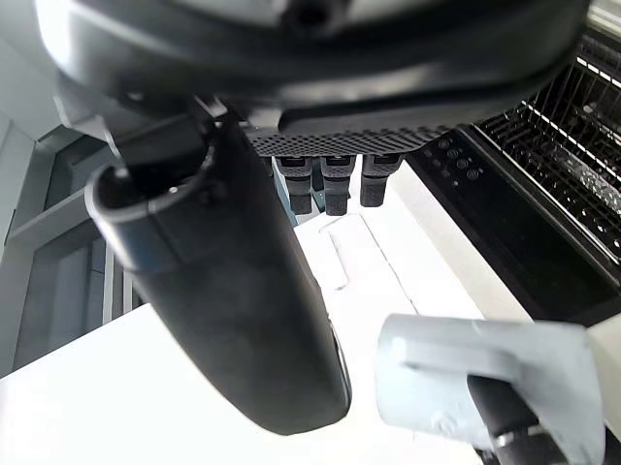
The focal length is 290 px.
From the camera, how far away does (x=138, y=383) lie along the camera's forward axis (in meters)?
0.639

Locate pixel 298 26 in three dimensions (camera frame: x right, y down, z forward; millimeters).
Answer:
(-2, -28, 38)

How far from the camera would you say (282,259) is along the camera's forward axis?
62 millimetres

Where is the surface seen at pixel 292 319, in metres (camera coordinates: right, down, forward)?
(-0.005, 0.019, 0.066)

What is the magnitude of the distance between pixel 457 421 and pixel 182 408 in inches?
22.89

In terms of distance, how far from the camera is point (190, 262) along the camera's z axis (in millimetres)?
53

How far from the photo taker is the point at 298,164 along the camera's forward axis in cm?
12.5

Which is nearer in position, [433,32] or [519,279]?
[433,32]

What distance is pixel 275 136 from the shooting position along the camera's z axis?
68 millimetres

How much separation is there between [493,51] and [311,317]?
0.196 ft

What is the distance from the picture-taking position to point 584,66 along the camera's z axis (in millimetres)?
461

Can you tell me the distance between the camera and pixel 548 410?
0.134 m

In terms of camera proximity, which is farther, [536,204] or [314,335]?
[536,204]

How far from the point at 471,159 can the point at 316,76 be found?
48.8 centimetres

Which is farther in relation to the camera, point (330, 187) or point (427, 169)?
point (427, 169)

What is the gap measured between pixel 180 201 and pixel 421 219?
38.9 cm

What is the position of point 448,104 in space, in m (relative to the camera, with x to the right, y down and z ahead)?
(0.023, -0.022, 0.049)

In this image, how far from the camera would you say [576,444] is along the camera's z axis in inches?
5.14

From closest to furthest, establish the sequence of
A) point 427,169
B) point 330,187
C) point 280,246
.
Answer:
point 280,246 < point 330,187 < point 427,169

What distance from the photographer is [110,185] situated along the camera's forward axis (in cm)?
5.1

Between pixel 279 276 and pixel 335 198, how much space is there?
4.47 inches

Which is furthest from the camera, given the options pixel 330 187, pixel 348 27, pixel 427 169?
pixel 427 169
